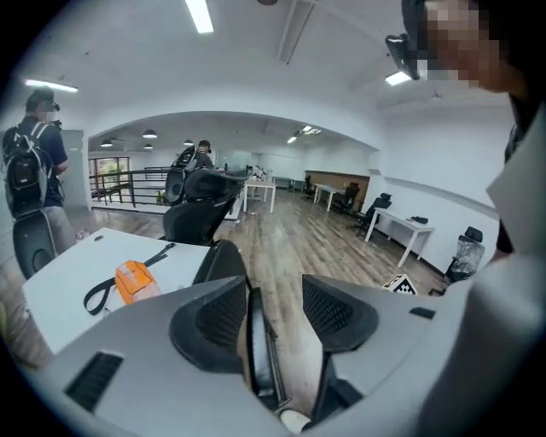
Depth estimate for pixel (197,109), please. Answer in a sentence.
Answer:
It's about 1.77 meters away.
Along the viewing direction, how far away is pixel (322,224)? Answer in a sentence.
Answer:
Its depth is about 3.12 meters.
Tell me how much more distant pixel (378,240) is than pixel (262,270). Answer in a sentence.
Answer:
My estimate is 1.09 meters.
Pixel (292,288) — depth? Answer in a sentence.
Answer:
It's 1.24 meters away.
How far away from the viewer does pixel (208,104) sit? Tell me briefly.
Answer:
Looks like 1.78 meters.
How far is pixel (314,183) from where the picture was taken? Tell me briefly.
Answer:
Roughly 6.20 meters.
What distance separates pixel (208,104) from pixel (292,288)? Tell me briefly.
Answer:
About 3.19 meters.
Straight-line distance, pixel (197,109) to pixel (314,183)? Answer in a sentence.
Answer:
I'd say 5.63 meters.
